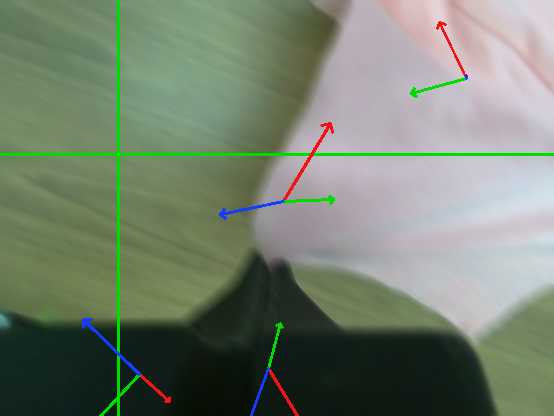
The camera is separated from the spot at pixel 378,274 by twenty centimetres.
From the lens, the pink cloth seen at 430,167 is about seventeen centimetres away.
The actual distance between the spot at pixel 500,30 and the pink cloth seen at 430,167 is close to six centimetres.
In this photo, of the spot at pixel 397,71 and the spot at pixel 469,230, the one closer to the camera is the spot at pixel 397,71.
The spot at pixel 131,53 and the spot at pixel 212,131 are five centimetres apart.
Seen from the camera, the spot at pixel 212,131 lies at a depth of seventeen centimetres.
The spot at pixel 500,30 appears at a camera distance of fourteen centimetres.
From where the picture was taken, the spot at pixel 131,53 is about fifteen centimetres away.
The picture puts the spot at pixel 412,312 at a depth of twenty-one centimetres.
